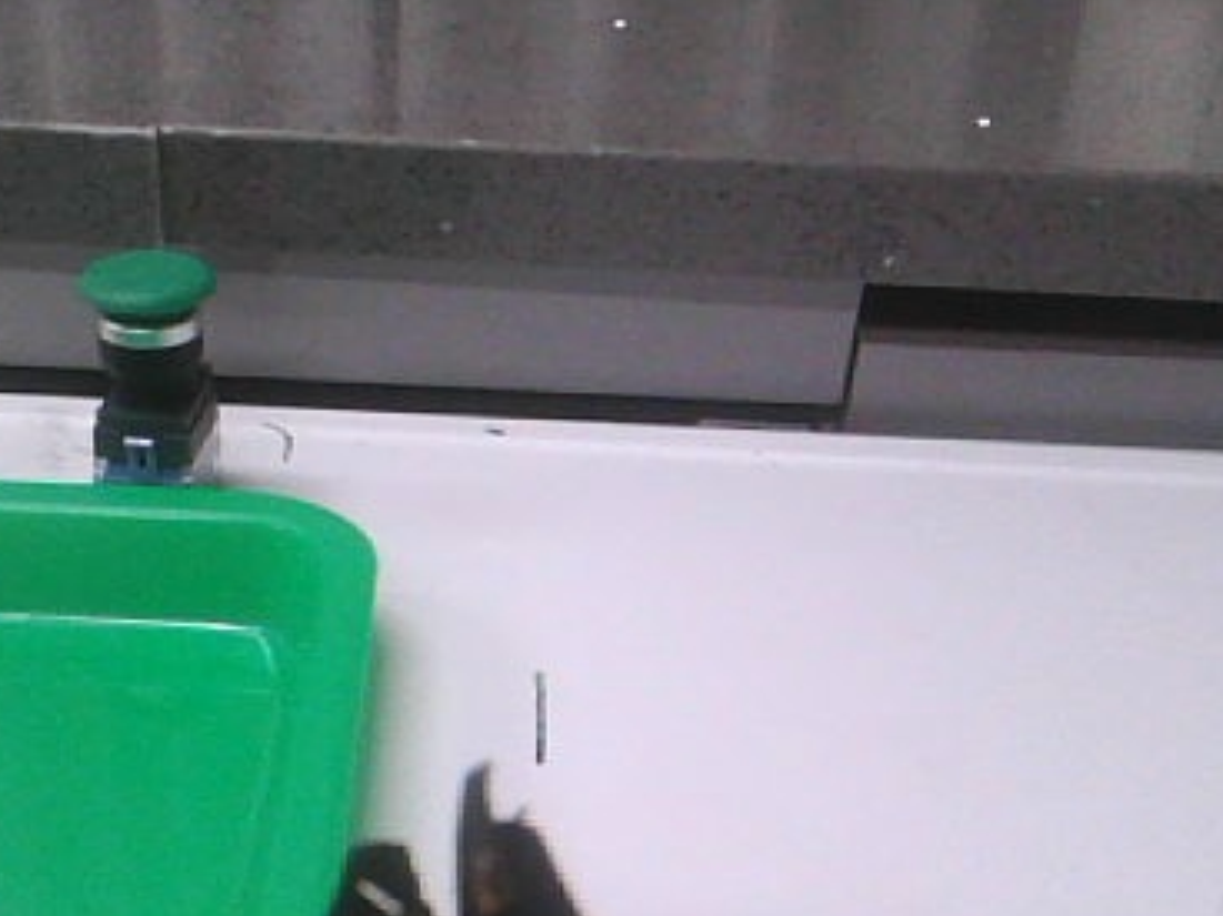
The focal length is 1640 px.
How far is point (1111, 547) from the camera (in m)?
0.491
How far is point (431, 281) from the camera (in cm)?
53.3
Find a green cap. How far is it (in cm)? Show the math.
Position in the image: (151, 284)
Edge pixels: (81, 286), (214, 286)
Span in the image = 214 − 81 = 133 px
Actual span ≈ 3.6 cm
Depth = focal length × actual span ÷ span in the image = 1640 × 3.6 ÷ 133 = 44.4 cm
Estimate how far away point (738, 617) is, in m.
0.450
